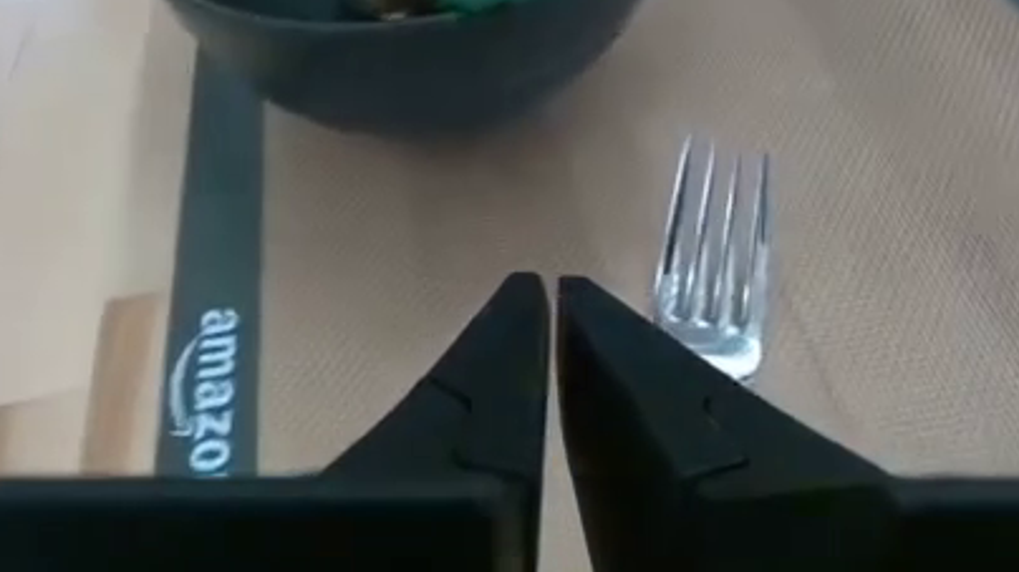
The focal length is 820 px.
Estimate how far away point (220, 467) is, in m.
0.190
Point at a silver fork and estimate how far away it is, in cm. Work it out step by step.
Position in the image: (710, 288)
Edge pixels: (662, 253), (767, 265)
Size in pixels = √((767 − 662)² + (265 − 253)²) = 106 px
True size ≈ 2.7 cm
Distance from the camera = focal length × true size ÷ size in pixels = 820 × 2.7 ÷ 106 = 20.9 cm
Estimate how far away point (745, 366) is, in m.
0.193
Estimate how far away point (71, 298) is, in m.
0.227
